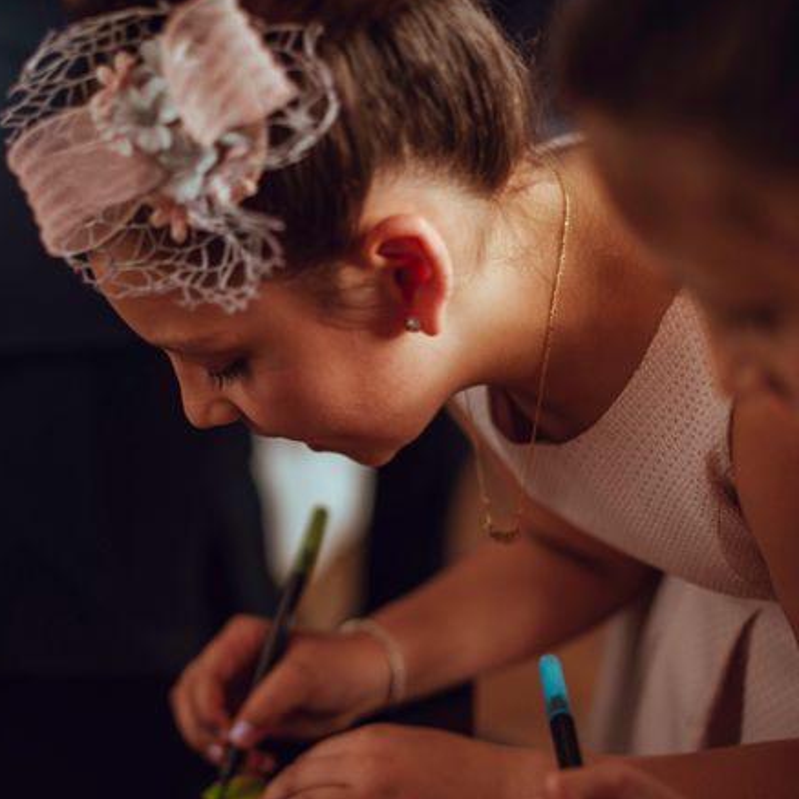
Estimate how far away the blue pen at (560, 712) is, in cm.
90.5
